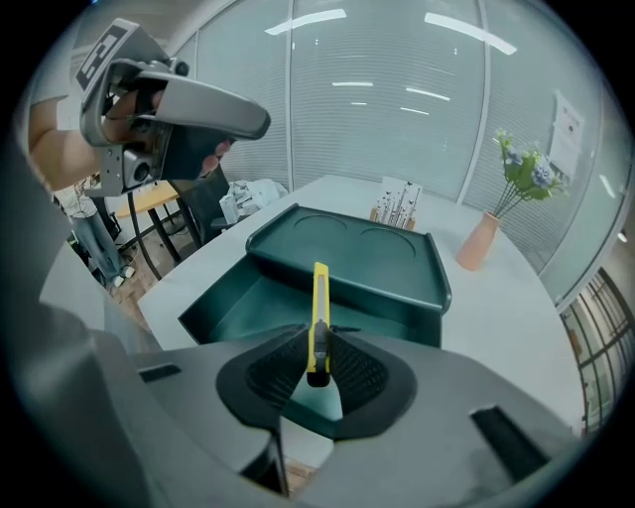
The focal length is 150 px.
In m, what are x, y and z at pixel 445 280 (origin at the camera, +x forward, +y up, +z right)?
(0.131, -0.032, 0.140)

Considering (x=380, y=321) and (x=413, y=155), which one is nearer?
(x=380, y=321)

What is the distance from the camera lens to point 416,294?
0.137 meters

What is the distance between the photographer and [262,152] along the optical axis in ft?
3.368

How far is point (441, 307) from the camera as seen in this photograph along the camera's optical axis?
0.393ft

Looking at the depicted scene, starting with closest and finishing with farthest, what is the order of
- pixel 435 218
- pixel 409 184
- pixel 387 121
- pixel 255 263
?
1. pixel 255 263
2. pixel 409 184
3. pixel 435 218
4. pixel 387 121

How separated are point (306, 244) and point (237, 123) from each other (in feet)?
0.496

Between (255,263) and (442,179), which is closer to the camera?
(255,263)

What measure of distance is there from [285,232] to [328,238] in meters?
0.065

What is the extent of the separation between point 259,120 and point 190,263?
0.295 metres

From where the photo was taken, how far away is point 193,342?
14.2 cm

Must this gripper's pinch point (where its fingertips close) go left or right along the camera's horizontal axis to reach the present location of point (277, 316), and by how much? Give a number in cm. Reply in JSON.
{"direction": "left", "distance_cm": 4.4}

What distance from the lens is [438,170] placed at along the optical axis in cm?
64.1

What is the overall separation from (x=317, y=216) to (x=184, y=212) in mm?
1529

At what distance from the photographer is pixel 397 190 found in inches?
11.83

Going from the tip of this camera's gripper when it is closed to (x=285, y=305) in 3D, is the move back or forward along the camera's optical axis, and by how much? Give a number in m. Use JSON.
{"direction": "forward", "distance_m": 0.084}

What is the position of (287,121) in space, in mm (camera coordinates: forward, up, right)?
(803, 862, -198)

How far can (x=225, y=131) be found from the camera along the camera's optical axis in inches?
3.06

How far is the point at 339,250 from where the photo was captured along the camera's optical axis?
0.191 meters

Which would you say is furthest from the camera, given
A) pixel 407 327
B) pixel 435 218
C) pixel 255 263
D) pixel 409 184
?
pixel 435 218

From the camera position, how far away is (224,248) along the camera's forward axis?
0.948 feet

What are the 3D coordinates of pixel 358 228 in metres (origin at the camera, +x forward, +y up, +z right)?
(0.231, 0.035, 0.066)

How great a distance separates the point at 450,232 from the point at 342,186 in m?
0.503

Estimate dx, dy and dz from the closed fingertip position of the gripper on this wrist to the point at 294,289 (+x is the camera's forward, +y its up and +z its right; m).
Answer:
(0.104, -0.002, -0.026)

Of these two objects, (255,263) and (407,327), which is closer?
(407,327)

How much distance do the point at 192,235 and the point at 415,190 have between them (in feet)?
5.763

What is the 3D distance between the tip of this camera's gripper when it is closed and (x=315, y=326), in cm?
1.3
